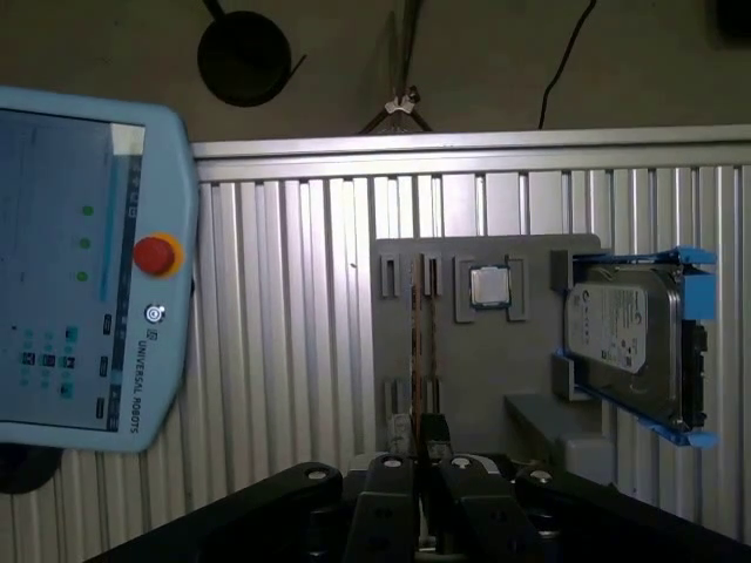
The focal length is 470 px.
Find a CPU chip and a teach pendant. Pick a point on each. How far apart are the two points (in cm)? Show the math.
CPU chip: at (489, 287), depth ≈ 40.3 cm
Teach pendant: at (82, 270), depth ≈ 38.7 cm
Difference across the image ≈ 34.7 cm
Depth difference = 40.3 - 38.7 = 1.6 cm
Distance = sqrt(difference across the image^2 + depth difference^2) = sqrt(34.7^2 + 1.6^2) = 34.7 cm
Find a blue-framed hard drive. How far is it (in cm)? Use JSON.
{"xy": [628, 340], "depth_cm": 31.6}
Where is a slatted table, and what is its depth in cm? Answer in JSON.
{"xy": [295, 294], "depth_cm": 41.9}
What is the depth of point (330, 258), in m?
0.42
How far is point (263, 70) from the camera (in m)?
1.19
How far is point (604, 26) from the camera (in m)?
1.24
